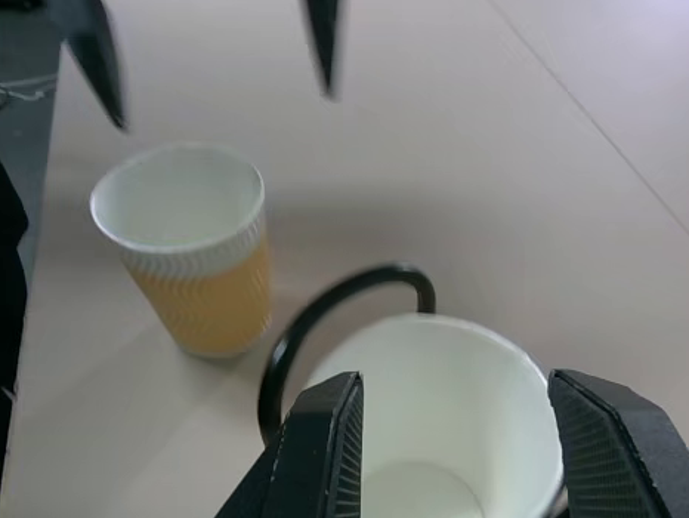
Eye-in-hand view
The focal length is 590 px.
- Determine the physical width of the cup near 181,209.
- Roughly 6.5 cm
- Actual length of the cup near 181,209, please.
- Roughly 9.9 cm
